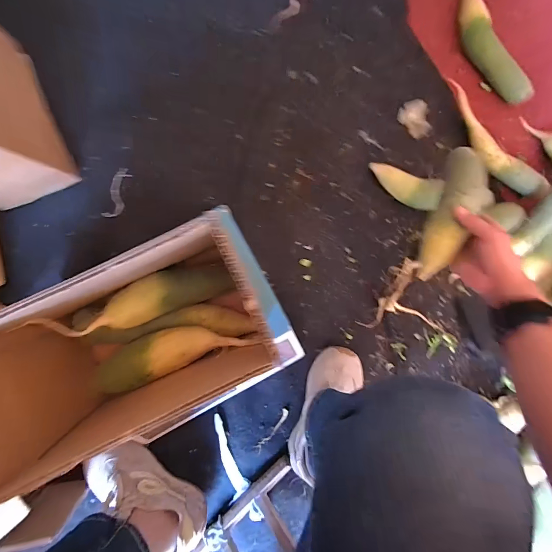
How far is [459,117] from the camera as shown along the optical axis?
1.972 ft

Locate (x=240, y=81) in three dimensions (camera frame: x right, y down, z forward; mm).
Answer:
(-67, -368, 594)

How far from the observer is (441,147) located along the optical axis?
24.58 inches

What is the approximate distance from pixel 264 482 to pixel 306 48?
0.832m

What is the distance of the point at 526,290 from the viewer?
37.4 cm

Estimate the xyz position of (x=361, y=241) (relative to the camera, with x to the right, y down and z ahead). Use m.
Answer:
(0.170, -0.070, 0.624)

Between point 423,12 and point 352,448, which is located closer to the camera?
point 352,448

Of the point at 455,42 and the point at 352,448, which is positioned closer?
the point at 352,448

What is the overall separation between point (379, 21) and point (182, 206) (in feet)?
1.783

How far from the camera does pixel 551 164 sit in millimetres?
623

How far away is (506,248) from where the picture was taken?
38.3cm

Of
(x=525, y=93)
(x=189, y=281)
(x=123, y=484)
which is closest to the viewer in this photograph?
(x=189, y=281)

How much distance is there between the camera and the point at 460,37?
0.609m

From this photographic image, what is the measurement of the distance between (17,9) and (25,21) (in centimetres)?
2.1

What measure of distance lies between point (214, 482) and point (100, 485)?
193 millimetres

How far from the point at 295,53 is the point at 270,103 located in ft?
0.383

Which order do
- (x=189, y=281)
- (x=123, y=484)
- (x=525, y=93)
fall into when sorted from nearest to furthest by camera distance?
(x=189, y=281) < (x=123, y=484) < (x=525, y=93)

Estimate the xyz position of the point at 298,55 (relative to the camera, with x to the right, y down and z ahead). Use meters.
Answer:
(0.044, -0.429, 0.608)

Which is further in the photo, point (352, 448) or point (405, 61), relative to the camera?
point (405, 61)

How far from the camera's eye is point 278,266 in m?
0.625

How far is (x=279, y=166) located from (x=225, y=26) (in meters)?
0.287

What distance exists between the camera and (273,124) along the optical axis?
1.950ft

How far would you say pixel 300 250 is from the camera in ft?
2.042
